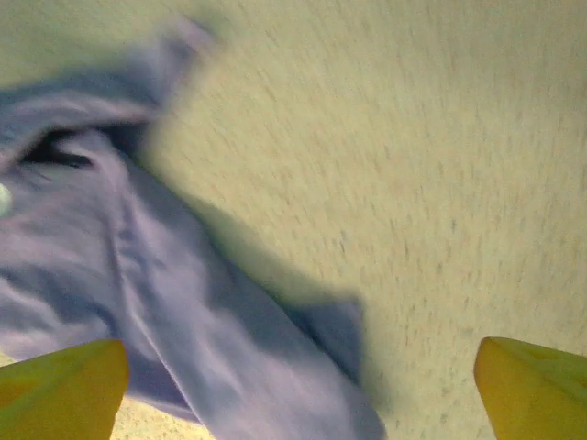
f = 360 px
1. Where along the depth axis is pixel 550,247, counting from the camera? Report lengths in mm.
237 mm
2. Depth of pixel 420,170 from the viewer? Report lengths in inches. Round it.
10 in
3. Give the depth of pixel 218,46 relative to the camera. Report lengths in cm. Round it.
32 cm
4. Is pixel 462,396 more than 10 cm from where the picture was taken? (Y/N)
Y
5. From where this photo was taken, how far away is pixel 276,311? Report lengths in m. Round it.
0.27 m
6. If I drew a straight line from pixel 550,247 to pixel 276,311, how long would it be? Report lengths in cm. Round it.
19 cm
